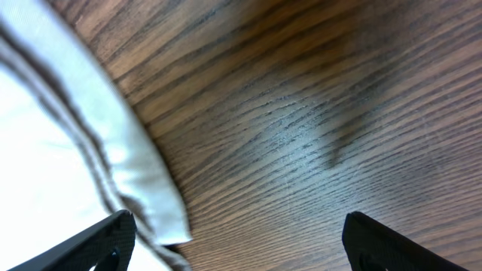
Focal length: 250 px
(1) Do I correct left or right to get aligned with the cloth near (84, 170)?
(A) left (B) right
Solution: (A)
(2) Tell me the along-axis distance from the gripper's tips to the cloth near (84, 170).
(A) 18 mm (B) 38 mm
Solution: (B)
